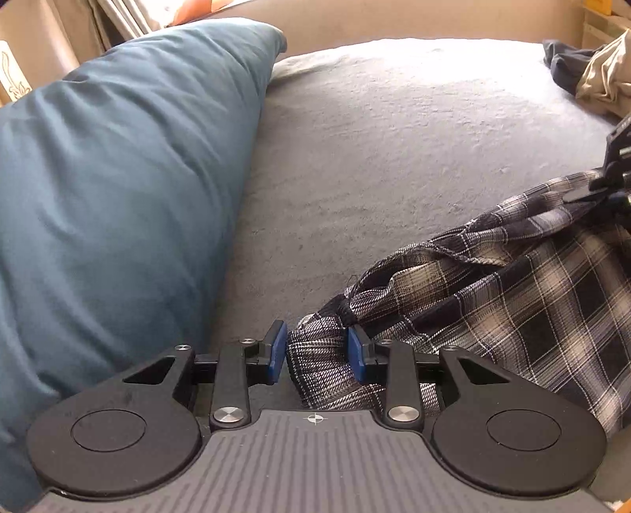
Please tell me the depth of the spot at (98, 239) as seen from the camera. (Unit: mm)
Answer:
116 millimetres
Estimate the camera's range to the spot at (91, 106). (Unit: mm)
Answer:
148 millimetres
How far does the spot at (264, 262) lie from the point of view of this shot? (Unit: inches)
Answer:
8.9 inches
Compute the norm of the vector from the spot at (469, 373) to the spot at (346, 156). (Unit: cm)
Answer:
23.5 centimetres
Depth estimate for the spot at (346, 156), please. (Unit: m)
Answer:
0.271 metres
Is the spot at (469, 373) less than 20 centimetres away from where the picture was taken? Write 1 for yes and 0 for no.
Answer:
1
